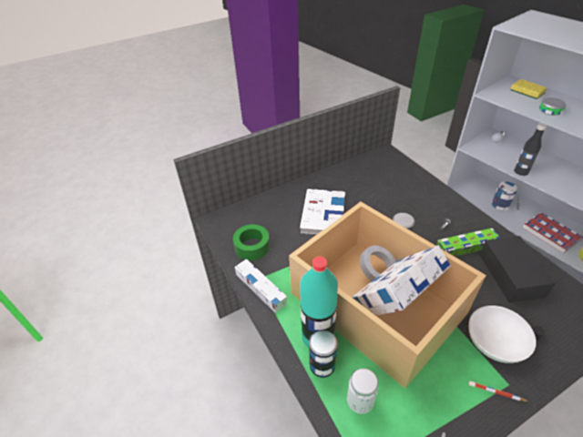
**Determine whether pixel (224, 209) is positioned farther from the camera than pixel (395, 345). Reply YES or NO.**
YES

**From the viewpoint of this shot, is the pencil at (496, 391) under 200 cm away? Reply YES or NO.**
YES

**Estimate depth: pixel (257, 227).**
134.3 cm

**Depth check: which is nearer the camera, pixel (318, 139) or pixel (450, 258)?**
pixel (450, 258)

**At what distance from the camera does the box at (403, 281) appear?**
96.9 cm

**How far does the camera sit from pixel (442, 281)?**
112.9 cm

